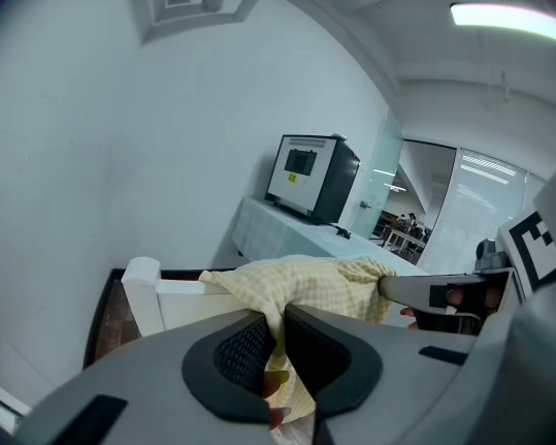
The camera's distance to the cloth at (303, 285) comes out to 116 mm.
The picture puts the spot at pixel (165, 207) at a depth of 898 mm.
The camera is separated from the spot at pixel (295, 165) by 906 mm.
The distance from the spot at pixel (344, 243) to the cloth at (303, 285) is 677 mm.
Of the spot at pixel (344, 243) and the spot at pixel (218, 200), the more remote from the camera is the spot at pixel (218, 200).
From the viewpoint of this photo, the spot at pixel (207, 151) is 916 mm away.
The distance between the lens and the spot at pixel (173, 240) is 991 mm.
